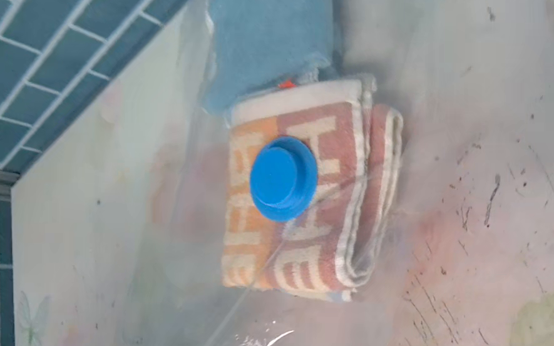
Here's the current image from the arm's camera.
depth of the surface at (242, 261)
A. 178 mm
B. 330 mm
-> B
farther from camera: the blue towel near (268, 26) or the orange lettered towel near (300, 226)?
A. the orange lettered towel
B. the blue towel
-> B
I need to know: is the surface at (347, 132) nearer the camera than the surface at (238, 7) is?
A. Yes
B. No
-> A
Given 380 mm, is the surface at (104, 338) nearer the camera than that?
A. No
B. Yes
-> A
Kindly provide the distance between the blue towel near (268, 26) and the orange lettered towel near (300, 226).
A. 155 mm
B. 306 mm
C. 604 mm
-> A
